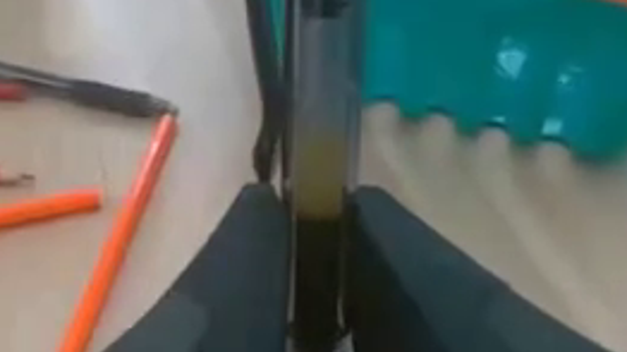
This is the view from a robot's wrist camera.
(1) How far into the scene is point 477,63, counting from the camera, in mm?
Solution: Roughly 334 mm
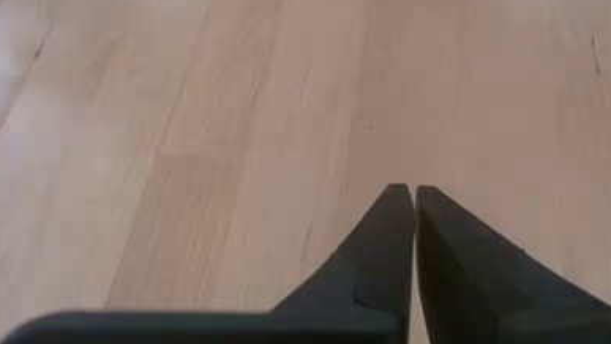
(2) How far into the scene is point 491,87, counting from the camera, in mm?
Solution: Roughly 233 mm
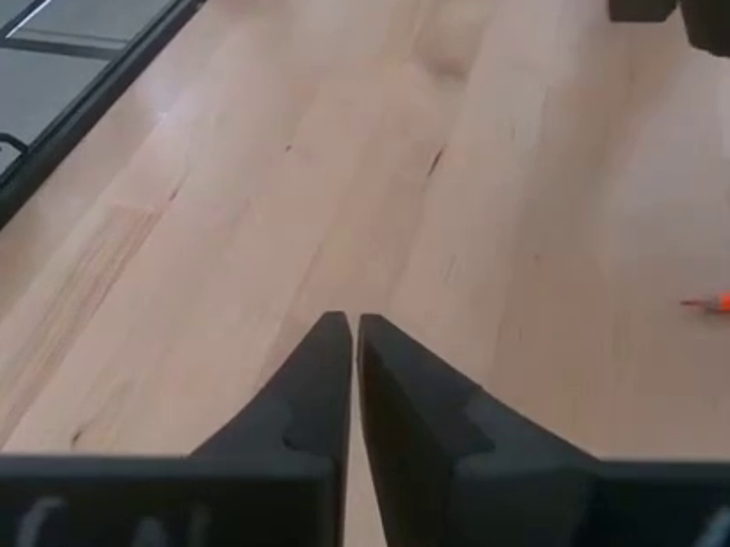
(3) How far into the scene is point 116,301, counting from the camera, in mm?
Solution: Roughly 281 mm
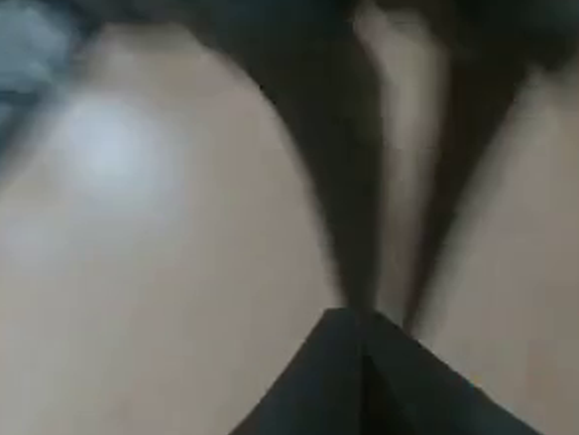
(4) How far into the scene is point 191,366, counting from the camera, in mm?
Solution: Roughly 238 mm
